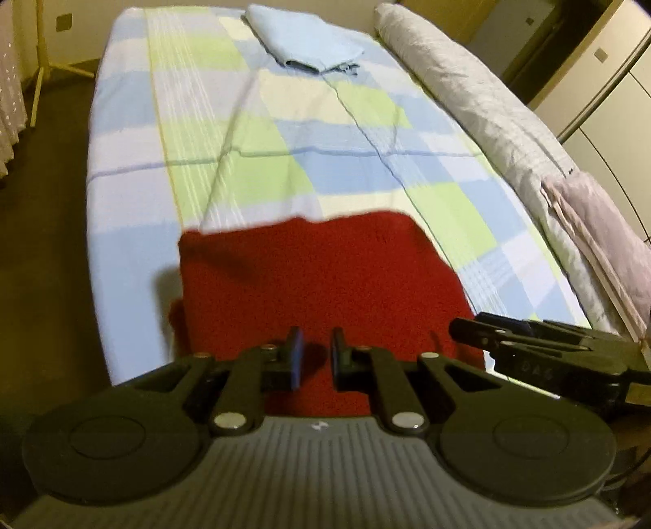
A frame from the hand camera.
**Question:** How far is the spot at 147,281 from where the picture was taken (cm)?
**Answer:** Approximately 21.9 cm.

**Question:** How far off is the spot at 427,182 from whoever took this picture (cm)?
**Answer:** Approximately 42.9 cm.

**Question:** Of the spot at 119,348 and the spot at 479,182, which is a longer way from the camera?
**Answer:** The spot at 479,182.

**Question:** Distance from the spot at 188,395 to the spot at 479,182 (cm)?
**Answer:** Approximately 57.3 cm.

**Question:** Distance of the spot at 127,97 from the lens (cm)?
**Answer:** Approximately 30.4 cm.

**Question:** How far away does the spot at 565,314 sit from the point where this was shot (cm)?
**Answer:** Approximately 43.5 cm.

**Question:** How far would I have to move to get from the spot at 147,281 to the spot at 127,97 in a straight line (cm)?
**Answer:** Approximately 27.7 cm.

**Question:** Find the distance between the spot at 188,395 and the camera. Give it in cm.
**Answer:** Approximately 6.9 cm.

